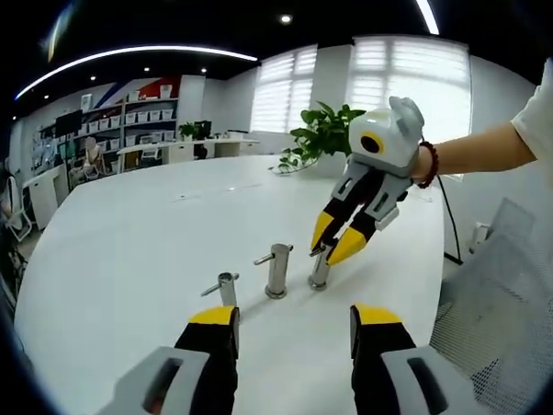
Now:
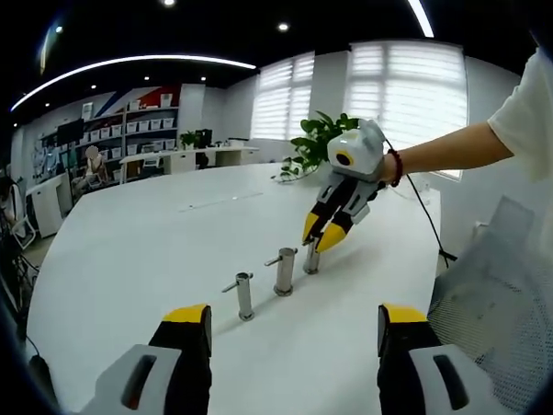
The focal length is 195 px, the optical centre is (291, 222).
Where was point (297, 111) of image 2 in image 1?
[297, 104]
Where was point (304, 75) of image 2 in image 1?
[306, 68]
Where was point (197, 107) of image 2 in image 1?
[197, 98]
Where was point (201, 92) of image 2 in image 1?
[201, 84]
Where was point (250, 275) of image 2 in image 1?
[235, 276]
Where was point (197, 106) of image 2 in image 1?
[197, 97]
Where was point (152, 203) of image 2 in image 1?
[144, 194]
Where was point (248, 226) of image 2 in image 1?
[242, 219]
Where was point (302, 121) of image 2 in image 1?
[303, 112]
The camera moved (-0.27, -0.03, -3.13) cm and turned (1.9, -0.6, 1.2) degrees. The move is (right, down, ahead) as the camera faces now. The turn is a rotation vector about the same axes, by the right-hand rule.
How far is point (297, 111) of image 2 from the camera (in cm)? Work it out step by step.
In image 1: (297, 104)
Lens distortion: too large to triangulate
Estimated depth ≈ 312.8 cm
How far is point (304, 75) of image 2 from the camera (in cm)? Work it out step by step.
In image 1: (306, 68)
Lens distortion: too large to triangulate
Estimated depth ≈ 279.6 cm
